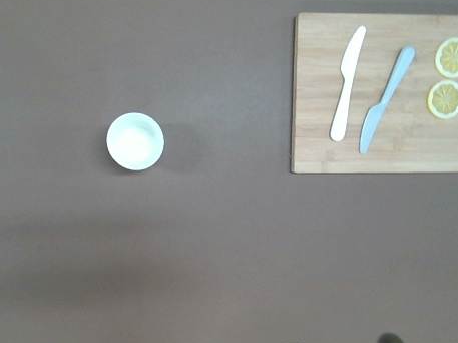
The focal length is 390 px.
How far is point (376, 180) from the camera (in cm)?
63.1
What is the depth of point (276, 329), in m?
0.66
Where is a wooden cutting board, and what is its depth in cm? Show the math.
Position in the image: (414, 141)
Edge pixels: (398, 171), (400, 15)
Size in the image = √((400 - 398)² + (171 - 15)²) = 156 px
Actual size ≈ 23.8 cm
Distance = focal length · actual size / size in the image = 390 · 23.8 / 156 = 59.5 cm
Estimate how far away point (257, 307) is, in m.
0.65
